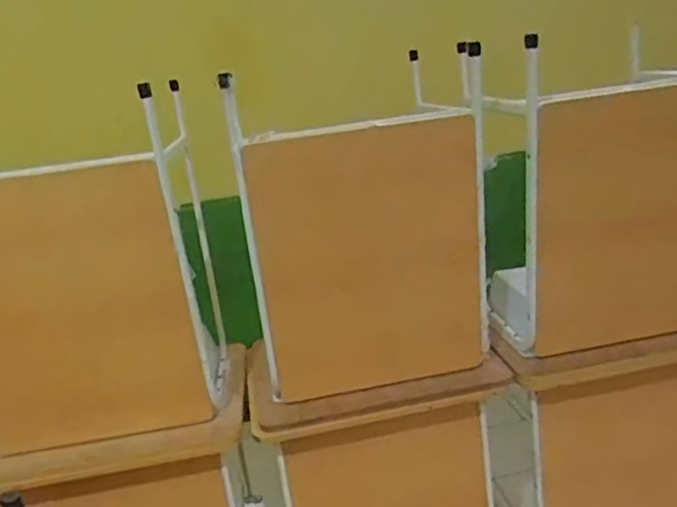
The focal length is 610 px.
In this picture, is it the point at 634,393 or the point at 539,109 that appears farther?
the point at 634,393

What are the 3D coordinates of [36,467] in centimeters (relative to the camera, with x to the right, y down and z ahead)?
(-64.7, 45.8, 130.8)

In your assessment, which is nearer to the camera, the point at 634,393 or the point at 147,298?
the point at 147,298

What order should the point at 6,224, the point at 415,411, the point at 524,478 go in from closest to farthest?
the point at 6,224 → the point at 415,411 → the point at 524,478

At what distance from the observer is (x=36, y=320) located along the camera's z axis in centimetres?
120.4

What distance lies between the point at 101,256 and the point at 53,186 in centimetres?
15.9

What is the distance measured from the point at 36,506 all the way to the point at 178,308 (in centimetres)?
52.6

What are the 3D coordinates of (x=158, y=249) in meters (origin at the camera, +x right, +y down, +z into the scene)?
(-0.361, -0.008, 1.226)

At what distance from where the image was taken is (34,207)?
1158mm

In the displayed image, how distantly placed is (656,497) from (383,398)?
93.5cm

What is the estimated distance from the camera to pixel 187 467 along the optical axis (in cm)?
137.9

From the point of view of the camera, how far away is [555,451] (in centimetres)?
161.5

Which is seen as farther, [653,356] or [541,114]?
[653,356]

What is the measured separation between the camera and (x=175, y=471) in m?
1.375

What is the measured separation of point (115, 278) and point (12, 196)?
0.783 feet

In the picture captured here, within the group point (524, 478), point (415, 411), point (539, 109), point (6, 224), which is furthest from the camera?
point (524, 478)

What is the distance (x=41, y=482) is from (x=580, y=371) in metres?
1.231

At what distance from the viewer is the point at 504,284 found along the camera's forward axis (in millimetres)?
1676

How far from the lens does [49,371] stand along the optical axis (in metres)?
1.233

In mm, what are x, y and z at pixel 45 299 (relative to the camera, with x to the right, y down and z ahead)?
(-574, 91, 1198)

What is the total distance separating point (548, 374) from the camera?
56.89 inches

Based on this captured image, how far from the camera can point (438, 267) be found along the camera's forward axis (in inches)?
71.96
